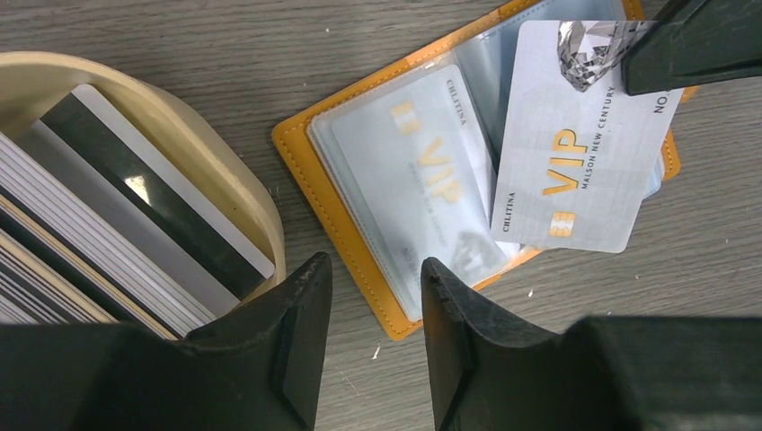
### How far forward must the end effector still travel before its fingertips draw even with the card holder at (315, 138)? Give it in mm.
30 millimeters

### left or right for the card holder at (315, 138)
Left

